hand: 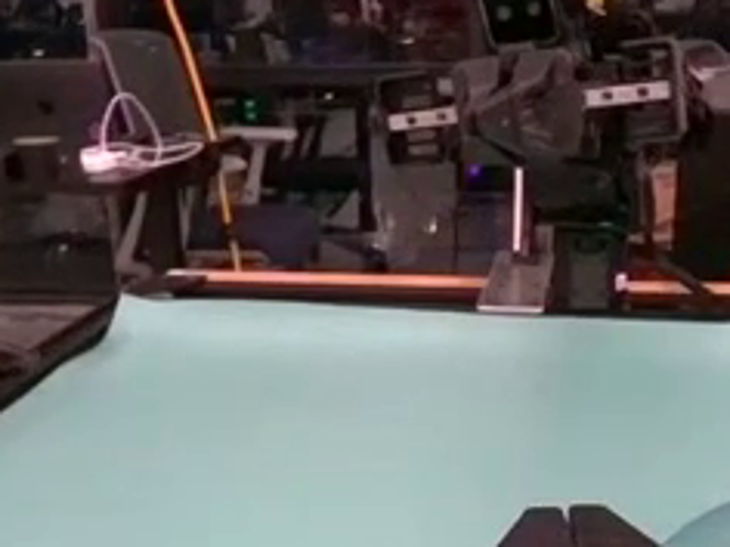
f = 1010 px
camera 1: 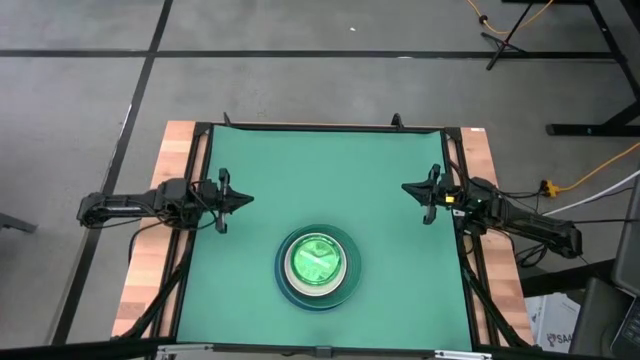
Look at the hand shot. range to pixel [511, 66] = 598 mm
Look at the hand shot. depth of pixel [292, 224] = 3118 mm
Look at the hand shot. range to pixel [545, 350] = 698 mm
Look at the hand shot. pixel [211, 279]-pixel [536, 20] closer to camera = Pixel [536, 20]
